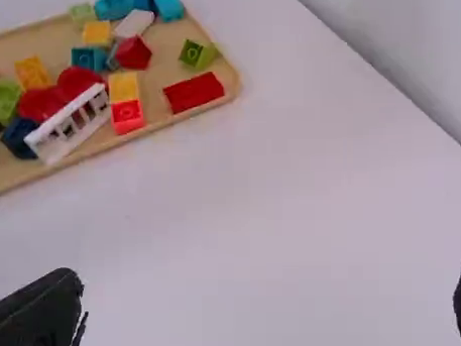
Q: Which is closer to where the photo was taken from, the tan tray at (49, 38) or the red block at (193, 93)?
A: red block
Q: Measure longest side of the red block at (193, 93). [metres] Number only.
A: 0.063
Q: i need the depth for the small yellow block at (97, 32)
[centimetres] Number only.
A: 52.6
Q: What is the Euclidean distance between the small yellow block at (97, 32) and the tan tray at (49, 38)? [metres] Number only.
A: 0.082
